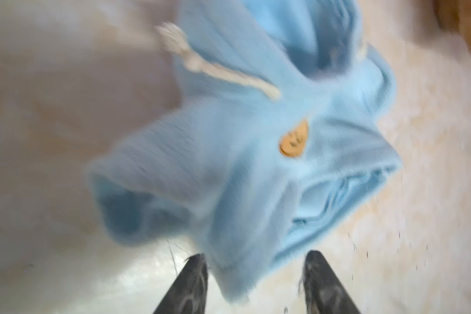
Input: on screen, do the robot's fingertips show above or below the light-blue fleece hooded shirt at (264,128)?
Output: Below
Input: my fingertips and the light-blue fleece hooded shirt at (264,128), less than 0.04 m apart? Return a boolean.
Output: False
